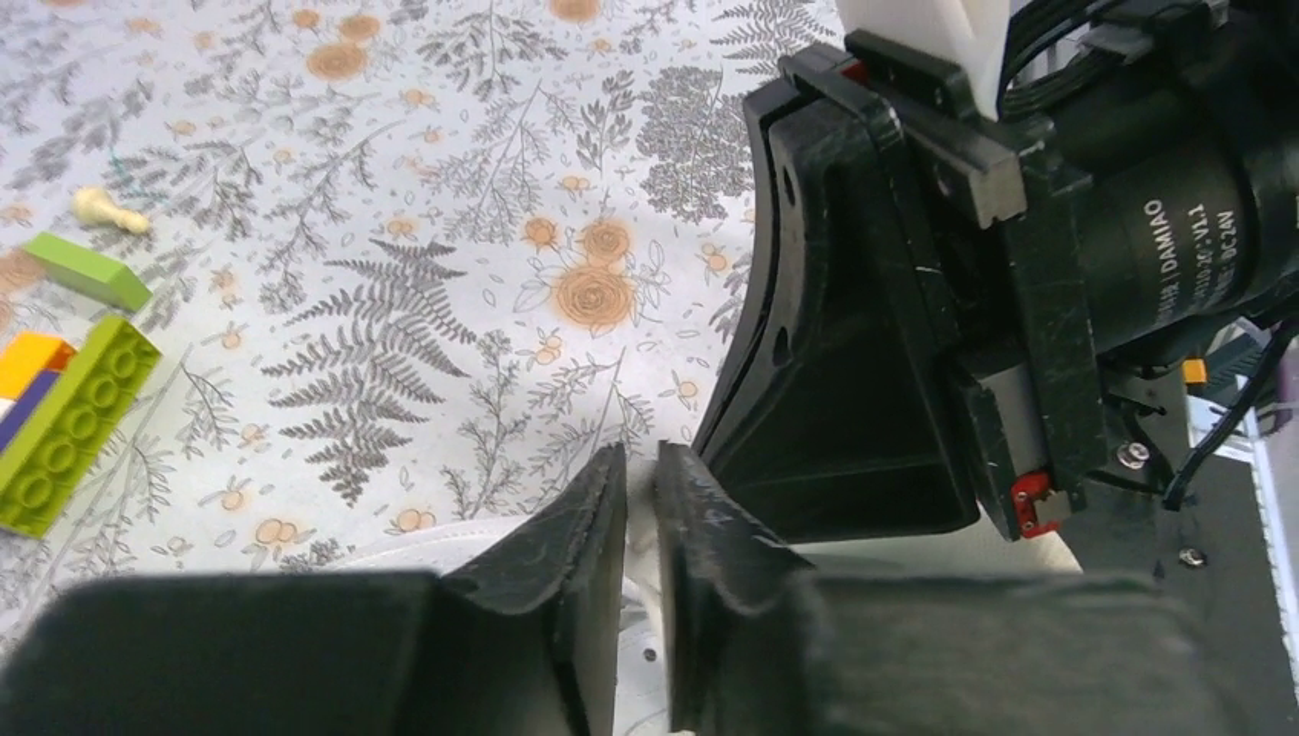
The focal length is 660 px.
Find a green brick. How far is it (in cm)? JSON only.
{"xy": [46, 459], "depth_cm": 27.4}
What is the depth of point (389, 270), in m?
0.368
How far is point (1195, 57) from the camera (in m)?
0.115
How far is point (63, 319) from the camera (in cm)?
33.3
